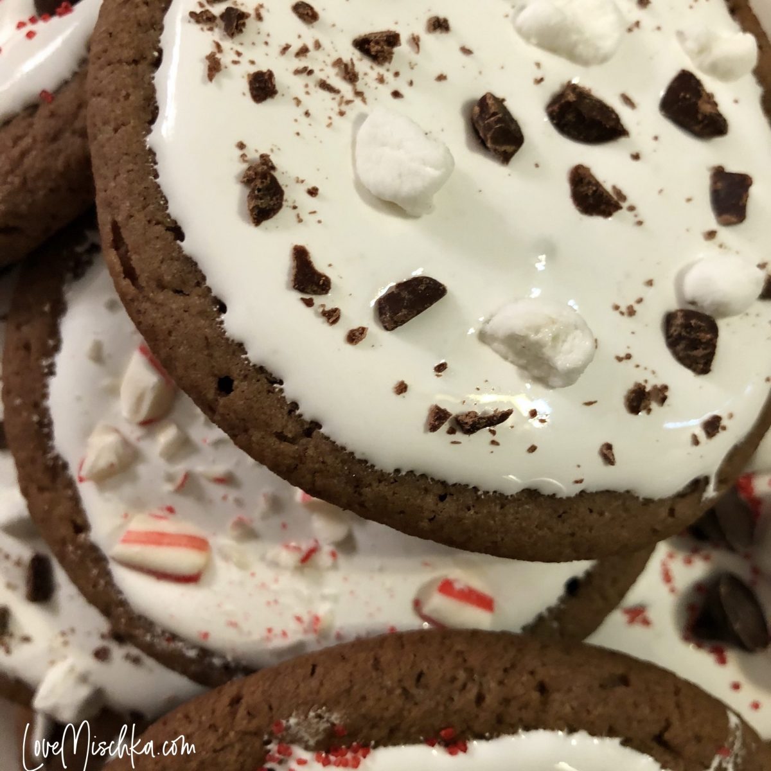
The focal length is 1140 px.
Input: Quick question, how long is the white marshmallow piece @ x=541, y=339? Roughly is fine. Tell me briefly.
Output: 0.01 meters.
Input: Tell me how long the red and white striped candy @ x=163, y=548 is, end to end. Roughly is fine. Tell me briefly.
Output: About 0.01 meters, I think.
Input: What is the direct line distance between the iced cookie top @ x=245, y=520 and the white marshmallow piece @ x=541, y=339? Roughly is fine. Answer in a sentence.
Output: My estimate is 0.05 meters.
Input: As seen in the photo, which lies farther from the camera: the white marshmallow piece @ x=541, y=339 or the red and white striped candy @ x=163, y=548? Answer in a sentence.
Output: The red and white striped candy is further away.
